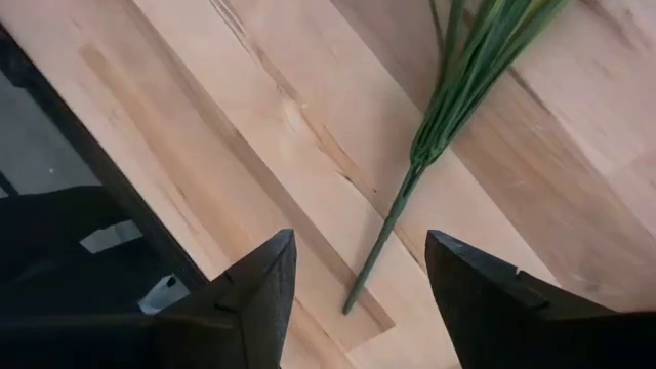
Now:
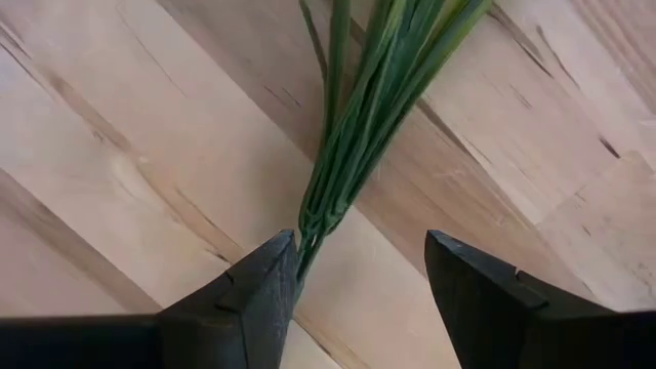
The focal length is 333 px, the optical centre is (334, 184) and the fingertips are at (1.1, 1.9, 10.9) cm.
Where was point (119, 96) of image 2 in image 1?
[296, 62]
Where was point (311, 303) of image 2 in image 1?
[409, 218]
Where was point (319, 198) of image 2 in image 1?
[426, 135]
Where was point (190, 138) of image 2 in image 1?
[337, 92]
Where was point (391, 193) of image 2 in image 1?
[480, 140]
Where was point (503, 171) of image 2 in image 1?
[580, 130]
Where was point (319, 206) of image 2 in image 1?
[426, 141]
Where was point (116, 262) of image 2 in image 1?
[278, 177]
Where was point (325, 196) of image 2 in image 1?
[431, 134]
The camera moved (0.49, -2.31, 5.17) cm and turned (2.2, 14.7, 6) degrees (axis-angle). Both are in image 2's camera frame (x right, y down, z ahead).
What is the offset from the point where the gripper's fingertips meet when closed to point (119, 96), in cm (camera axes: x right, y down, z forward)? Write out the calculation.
Match in image 1: (296, 62)
Lens distortion: small
Without the rotation = (296, 62) rotated by (-2.2, -14.7, -6) degrees = (193, 78)
Disparity in x = 193 − 119 = 74 px
Pixels from centre = 193 − 334 = -141 px
Depth = (focal length × move right − pixels from centre × move ahead) / disparity = (333 × 0.49 − (-141) × 5.17) / 74 = (163.17 − (-728.97)) / 74 = 892.14 / 74 = 12.1 cm
Right of the camera = (x − centre x) × depth / focal length = (119 − 334) × 12.1 / 333 = -7.8 cm
Down from the camera = (y − centre y) × depth / focal length = (96 − 184) × 12.1 / 333 = -3.2 cm
Offset = (right, down, depth) − fingertips = (-7.8, -3.2, 12.1) − (1.1, 1.9, 10.9) = (-8.9, -5.1, 1.2) cm
Between the fingers? no
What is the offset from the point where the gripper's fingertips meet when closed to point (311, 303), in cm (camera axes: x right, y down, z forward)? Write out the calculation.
Match in image 1: (409, 218)
Lens distortion: small
Without the rotation = (409, 218) rotated by (-2.2, -14.7, -6) degrees = (326, 227)
Disparity in y = 227 − 303 = -76 px
Pixels from centre = 227 − 184 = 43 px
Depth = (focal length × move down − pixels from centre × move ahead) / disparity = (333 × (-2.31) − 43 × 5.17) / (-76) = (-769.23 − 222.31) / (-76) = -991.54 / (-76) = 13.0 cm
Right of the camera = (x − centre x) × depth / focal length = (311 − 334) × 13.0 / 333 = -0.9 cm
Down from the camera = (y − centre y) × depth / focal length = (303 − 184) × 13.0 / 333 = 4.6 cm
Offset = (right, down, depth) − fingertips = (-0.9, 4.6, 13.0) − (1.1, 1.9, 10.9) = (-2.0, 2.7, 2.1) cm
Between the fingers? no
